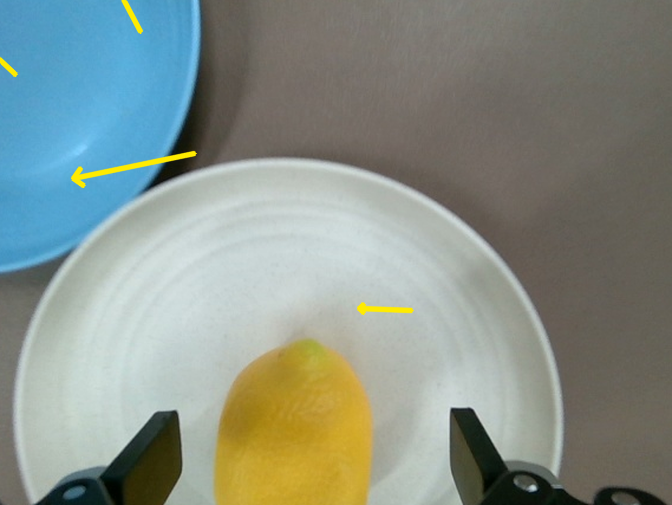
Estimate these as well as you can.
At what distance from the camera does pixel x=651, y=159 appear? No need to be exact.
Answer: around 20 cm
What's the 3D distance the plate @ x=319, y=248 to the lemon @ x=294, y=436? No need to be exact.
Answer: around 8 cm
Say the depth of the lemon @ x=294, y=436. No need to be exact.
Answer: around 16 cm
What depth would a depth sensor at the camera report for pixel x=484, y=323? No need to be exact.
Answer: around 19 cm
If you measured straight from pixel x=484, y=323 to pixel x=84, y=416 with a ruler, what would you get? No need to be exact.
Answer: around 18 cm
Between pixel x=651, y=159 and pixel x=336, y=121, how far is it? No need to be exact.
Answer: around 14 cm
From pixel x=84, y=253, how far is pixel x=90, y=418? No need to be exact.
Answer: around 8 cm
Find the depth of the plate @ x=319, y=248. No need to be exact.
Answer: around 20 cm
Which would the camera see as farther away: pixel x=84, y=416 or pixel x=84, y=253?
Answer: pixel x=84, y=416
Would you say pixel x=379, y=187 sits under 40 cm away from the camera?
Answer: yes
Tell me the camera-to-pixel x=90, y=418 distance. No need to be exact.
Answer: around 21 cm
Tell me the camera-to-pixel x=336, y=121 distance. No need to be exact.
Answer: around 20 cm
